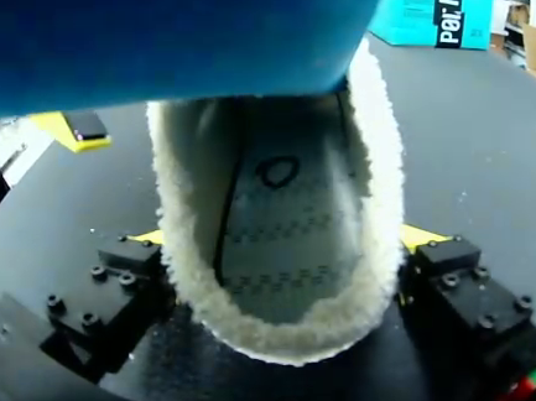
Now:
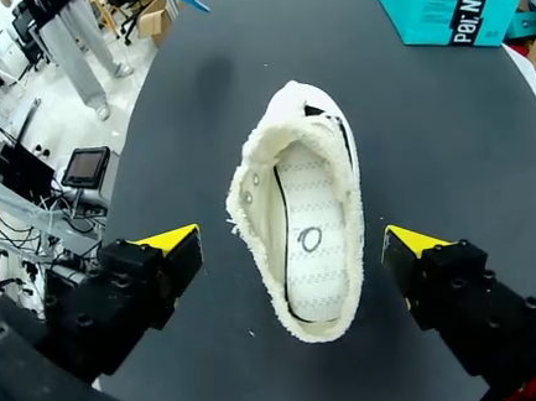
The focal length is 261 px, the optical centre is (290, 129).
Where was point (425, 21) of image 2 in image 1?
[407, 16]
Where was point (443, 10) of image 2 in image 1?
[424, 3]
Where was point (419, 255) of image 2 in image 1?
on the gripper
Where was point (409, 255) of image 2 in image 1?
on the gripper
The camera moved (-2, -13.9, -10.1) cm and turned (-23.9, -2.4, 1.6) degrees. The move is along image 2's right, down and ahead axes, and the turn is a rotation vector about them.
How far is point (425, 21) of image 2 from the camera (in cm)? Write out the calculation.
Match in image 1: (407, 16)
Lens distortion: too large to triangulate
Depth ≈ 34.2 cm
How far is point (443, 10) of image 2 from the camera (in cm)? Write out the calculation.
Match in image 1: (424, 3)
Lens distortion: too large to triangulate
Depth ≈ 31.8 cm
